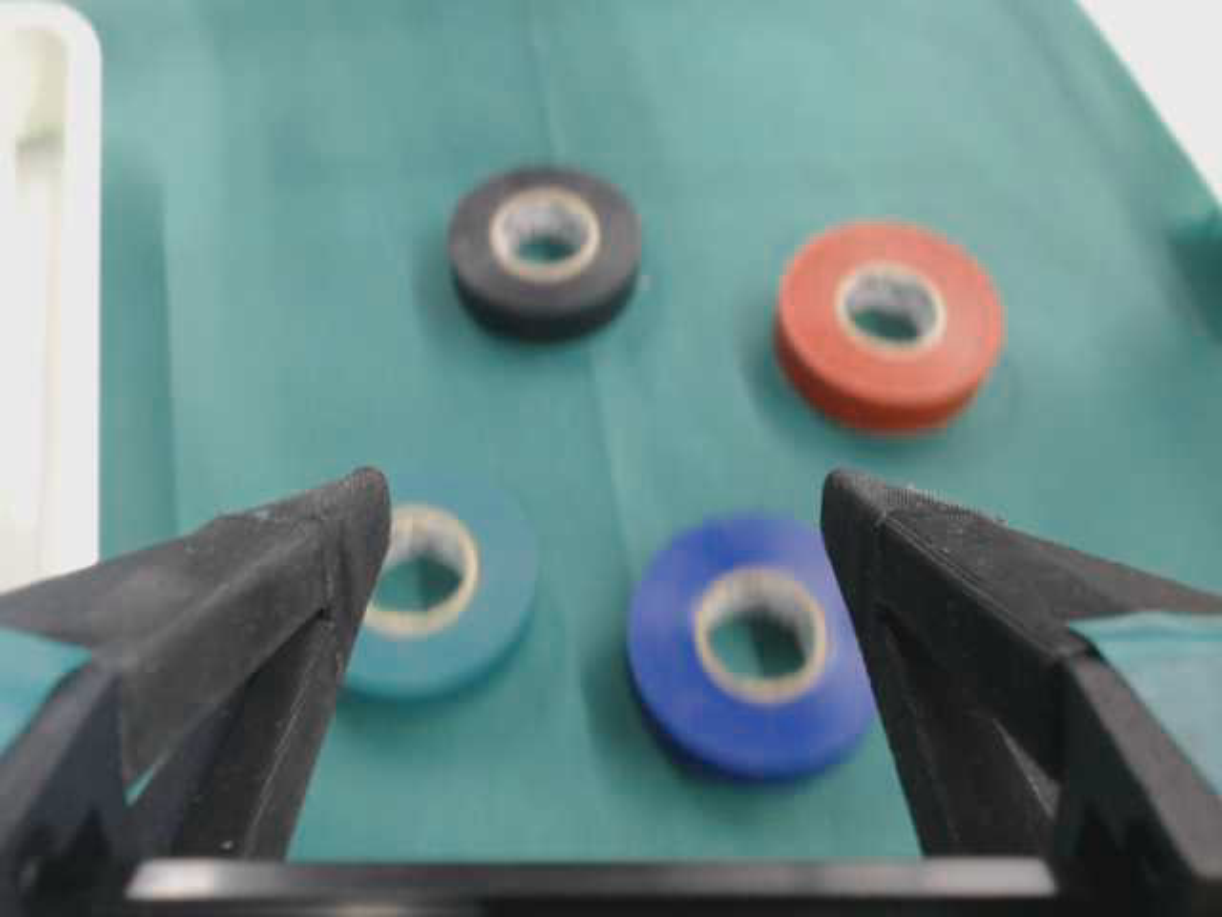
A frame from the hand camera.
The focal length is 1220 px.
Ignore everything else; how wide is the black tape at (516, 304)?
6.4 cm
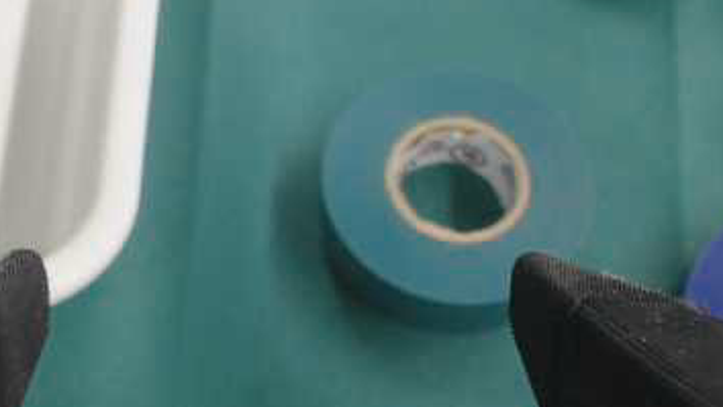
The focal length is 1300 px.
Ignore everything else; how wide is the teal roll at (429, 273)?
6.9 cm
